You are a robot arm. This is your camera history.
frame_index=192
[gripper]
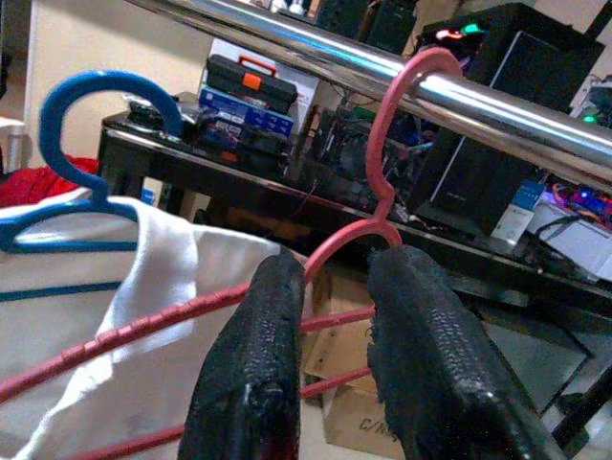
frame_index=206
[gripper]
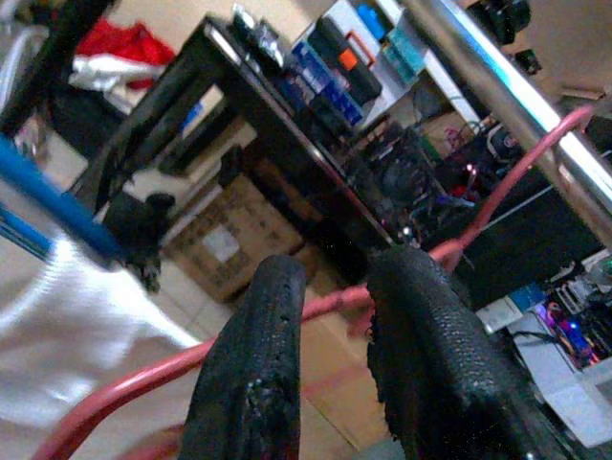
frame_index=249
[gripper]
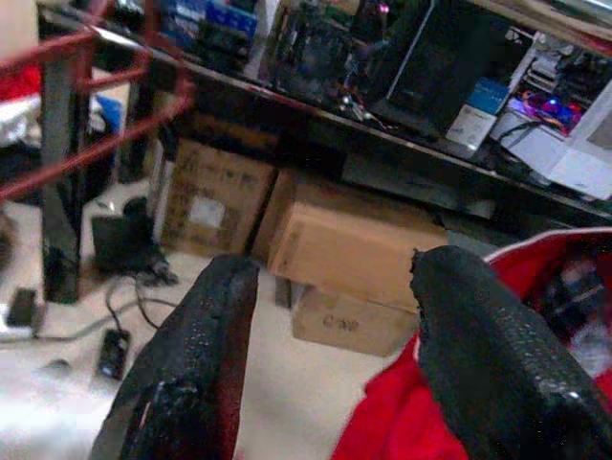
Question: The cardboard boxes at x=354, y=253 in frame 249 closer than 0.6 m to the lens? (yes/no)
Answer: No

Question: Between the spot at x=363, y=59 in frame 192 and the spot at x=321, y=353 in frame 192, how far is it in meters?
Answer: 0.904 m

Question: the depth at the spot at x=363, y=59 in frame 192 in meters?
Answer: 0.173 m

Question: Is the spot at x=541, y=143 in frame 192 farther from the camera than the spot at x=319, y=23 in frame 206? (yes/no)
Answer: No

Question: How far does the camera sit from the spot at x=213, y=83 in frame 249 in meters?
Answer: 0.756 m

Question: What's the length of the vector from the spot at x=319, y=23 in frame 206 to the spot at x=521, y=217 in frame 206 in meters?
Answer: 0.784 m

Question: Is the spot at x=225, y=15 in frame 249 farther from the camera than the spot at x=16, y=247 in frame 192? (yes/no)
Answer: Yes

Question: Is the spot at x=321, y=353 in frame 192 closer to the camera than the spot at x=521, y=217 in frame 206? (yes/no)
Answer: No

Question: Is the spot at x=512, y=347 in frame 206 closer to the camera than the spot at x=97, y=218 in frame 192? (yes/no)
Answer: No

